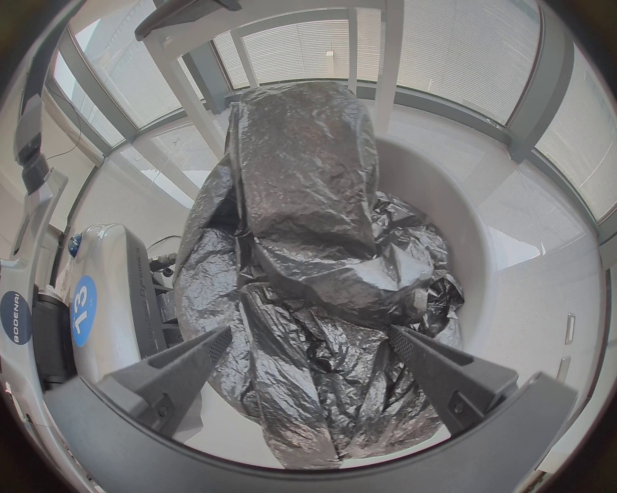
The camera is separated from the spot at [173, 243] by 41 cm.
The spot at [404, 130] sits 45 cm from the camera.
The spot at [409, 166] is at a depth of 12 cm.
